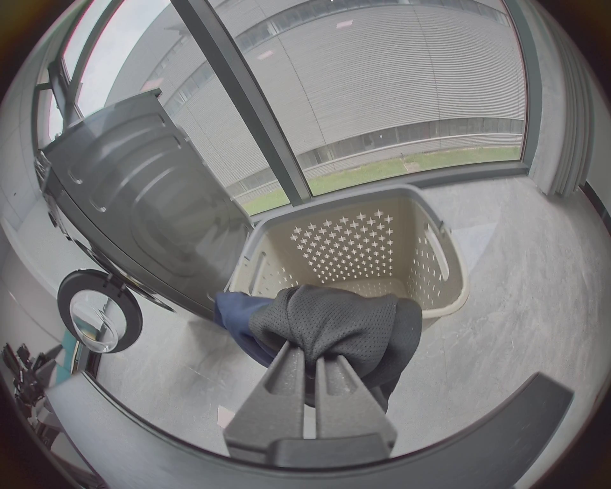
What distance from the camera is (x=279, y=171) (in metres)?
0.715

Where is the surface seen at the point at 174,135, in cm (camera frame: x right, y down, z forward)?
(-38.1, -31.3, 34.4)

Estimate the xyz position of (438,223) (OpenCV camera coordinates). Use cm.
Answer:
(20.5, -3.1, 21.2)

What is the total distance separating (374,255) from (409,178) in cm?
60.2

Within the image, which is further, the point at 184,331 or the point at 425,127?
the point at 184,331

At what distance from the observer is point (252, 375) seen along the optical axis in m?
0.484

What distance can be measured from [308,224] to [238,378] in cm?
62.1

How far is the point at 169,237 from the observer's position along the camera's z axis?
333mm

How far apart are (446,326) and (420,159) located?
78.8 cm

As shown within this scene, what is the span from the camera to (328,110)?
61.1cm

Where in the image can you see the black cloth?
[343,321]

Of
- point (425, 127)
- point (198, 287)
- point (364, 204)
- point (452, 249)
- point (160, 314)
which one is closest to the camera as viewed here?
point (452, 249)

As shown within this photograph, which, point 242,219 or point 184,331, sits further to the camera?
point 184,331

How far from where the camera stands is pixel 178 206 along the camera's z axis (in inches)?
14.25

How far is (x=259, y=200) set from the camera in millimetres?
1050

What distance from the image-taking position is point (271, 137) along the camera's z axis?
2.031 ft

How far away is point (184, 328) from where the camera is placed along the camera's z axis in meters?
0.769

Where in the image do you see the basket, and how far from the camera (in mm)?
[357,244], 427 mm

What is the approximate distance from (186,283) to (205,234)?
0.492ft
